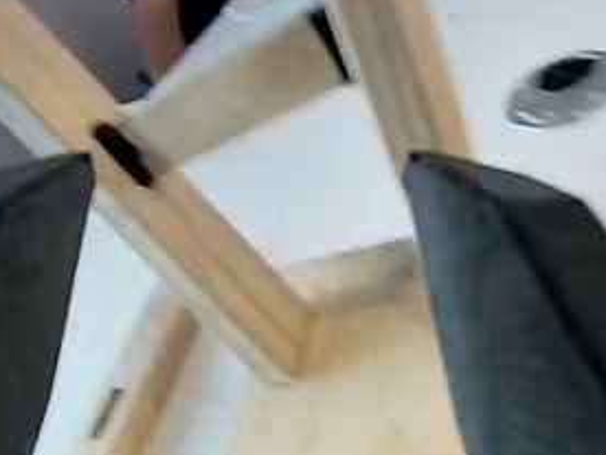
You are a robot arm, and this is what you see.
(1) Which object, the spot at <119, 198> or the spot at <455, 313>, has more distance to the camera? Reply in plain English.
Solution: When the spot at <119, 198> and the spot at <455, 313> are compared by camera distance, the farther is the spot at <119, 198>.
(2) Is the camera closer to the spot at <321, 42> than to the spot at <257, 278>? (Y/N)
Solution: Y
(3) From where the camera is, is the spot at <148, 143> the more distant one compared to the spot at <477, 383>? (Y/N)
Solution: Y
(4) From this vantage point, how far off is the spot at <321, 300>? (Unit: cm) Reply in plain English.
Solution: In this image, the depth of the spot at <321, 300> is roughly 29.1 centimetres.
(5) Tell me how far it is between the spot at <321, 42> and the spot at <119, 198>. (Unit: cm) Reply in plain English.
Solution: The real-world distance between the spot at <321, 42> and the spot at <119, 198> is approximately 9.3 centimetres.
